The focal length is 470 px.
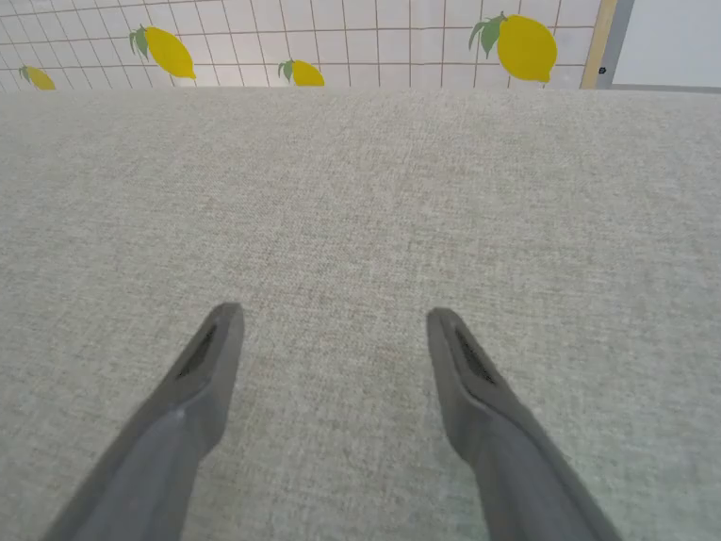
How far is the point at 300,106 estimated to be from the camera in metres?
0.237

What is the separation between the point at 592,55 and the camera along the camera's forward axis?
25.88 inches

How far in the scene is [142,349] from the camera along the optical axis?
0.408ft

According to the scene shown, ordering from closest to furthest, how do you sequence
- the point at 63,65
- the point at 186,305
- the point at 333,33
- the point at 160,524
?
the point at 160,524 < the point at 186,305 < the point at 333,33 < the point at 63,65

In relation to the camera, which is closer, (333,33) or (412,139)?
(412,139)

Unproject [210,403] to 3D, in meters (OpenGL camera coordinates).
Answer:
(-0.027, -0.024, -0.080)

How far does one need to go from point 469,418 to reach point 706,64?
975 mm

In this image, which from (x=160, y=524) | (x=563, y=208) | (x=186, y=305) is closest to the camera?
(x=160, y=524)

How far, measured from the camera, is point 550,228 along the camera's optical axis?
15.4 cm

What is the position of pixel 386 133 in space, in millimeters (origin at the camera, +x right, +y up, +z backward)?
(12, 61, -209)

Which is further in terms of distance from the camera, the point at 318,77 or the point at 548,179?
the point at 318,77

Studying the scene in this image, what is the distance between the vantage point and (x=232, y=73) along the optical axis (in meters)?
0.804

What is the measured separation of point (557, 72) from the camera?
2.245 feet

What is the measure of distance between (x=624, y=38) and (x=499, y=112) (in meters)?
0.746

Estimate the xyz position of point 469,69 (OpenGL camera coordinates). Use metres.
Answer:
(0.162, 0.300, -0.710)

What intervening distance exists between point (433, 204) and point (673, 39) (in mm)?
861

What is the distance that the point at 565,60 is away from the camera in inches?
26.45

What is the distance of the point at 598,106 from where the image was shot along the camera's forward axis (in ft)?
0.707

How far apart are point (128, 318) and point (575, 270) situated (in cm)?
13.2

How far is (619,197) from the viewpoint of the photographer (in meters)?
0.165

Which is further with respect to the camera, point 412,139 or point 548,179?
point 412,139

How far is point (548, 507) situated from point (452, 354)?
0.032m

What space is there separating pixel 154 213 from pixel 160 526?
0.135m
